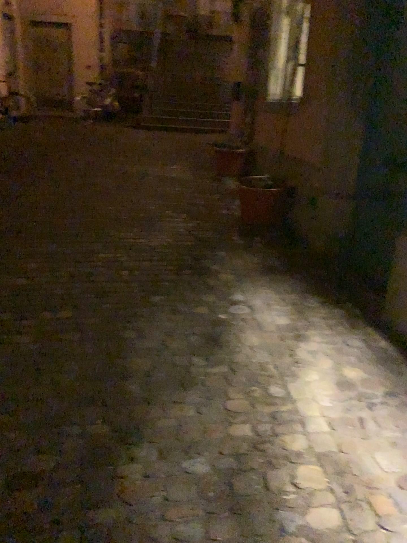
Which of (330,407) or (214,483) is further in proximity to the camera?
(330,407)

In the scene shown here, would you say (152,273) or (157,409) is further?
(152,273)

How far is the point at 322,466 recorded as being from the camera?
1.65 m

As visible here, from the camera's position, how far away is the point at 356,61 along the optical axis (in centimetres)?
324

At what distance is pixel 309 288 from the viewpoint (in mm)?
3025

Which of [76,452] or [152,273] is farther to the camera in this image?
[152,273]

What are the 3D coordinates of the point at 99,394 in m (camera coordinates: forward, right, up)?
(2.00, -0.46, -0.57)

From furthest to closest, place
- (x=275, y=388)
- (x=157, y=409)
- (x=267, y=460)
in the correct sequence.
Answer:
(x=275, y=388) → (x=157, y=409) → (x=267, y=460)

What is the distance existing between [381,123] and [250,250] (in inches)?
52.5

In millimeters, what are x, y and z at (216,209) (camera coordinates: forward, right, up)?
(4676, 141, 577)

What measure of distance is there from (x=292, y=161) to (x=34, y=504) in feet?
11.6

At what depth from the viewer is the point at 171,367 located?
2.20 m

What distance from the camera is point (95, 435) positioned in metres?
1.78

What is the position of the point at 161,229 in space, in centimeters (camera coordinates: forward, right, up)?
(408, -38, 33)

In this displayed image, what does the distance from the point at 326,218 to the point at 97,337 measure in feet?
6.78

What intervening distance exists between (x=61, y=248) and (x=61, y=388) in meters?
1.77

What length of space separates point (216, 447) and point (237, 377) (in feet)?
1.49

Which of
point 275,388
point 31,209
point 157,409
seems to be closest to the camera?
point 157,409

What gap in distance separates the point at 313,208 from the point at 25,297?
2273 millimetres

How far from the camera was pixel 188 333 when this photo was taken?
249 cm

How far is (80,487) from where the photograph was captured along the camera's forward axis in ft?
5.09

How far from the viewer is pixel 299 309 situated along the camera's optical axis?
2.76m

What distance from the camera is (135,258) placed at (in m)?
3.43
